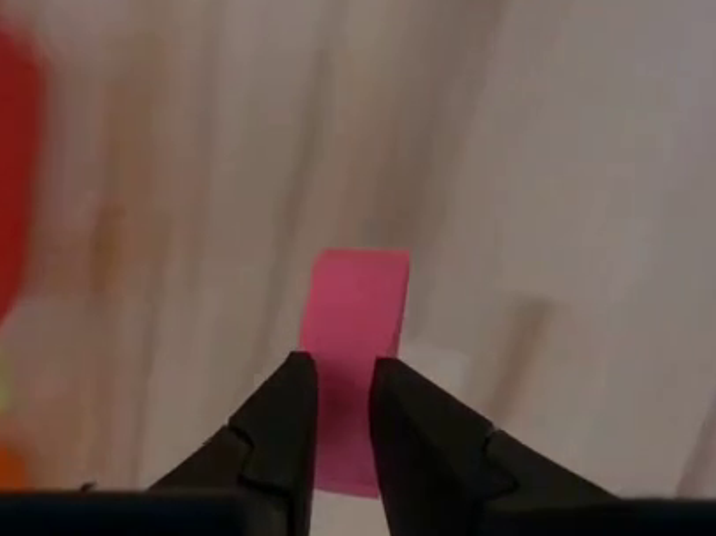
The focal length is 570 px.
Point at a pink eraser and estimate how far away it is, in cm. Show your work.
Location: (357, 335)
Edges: (327, 490), (362, 251)
Span in the image = √((362 − 327)² + (490 − 251)²) = 242 px
Actual span ≈ 4.7 cm
Depth = focal length × actual span / span in the image = 570 × 4.7 / 242 = 11.1 cm
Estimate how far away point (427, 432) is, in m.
0.074
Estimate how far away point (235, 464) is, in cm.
6.5
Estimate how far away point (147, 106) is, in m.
0.184
